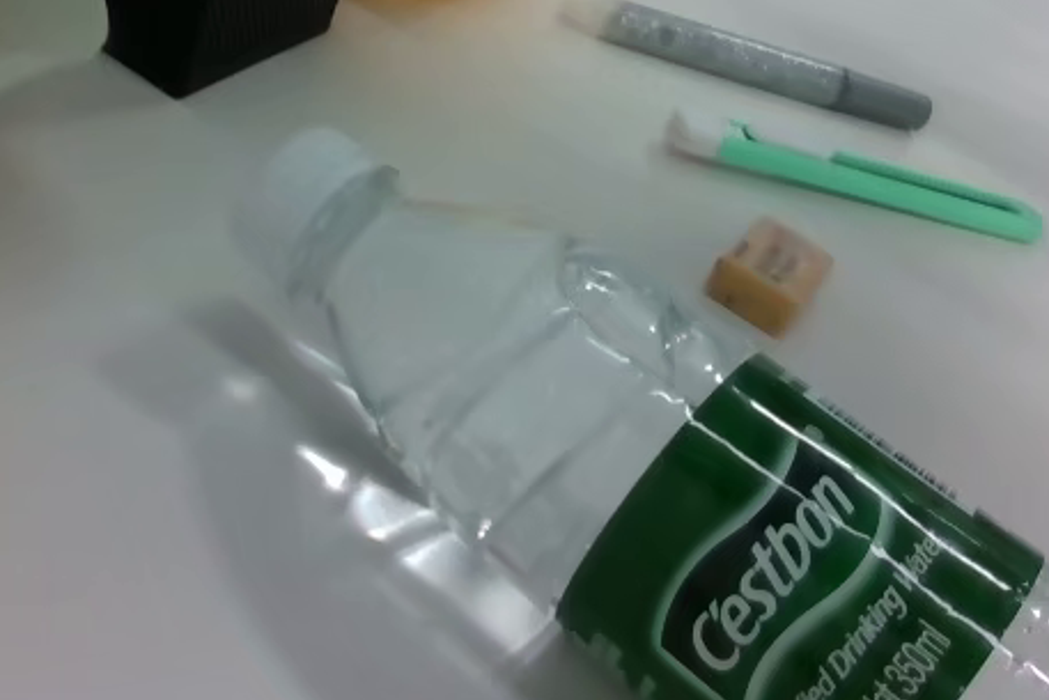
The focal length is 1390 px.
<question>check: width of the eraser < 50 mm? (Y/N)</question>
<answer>Y</answer>
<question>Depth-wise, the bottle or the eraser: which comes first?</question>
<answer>the bottle</answer>
